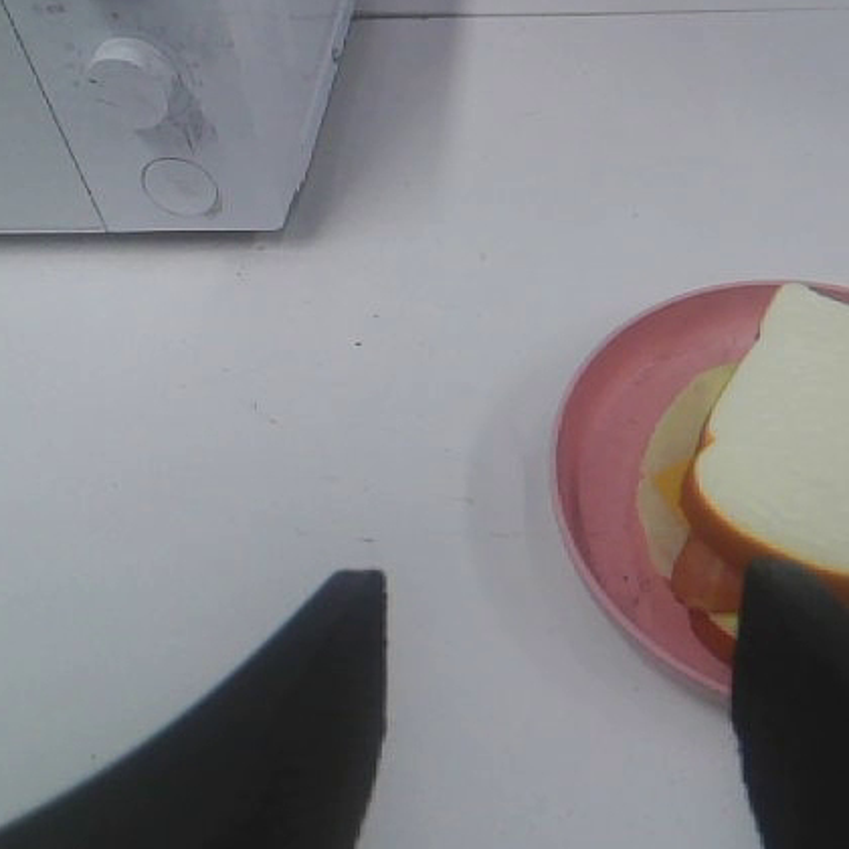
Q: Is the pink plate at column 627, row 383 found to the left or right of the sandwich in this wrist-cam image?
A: left
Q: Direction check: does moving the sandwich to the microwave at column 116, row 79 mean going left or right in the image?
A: left
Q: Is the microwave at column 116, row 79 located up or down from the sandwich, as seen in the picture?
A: up
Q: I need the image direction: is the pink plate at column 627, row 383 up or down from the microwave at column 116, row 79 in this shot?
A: down
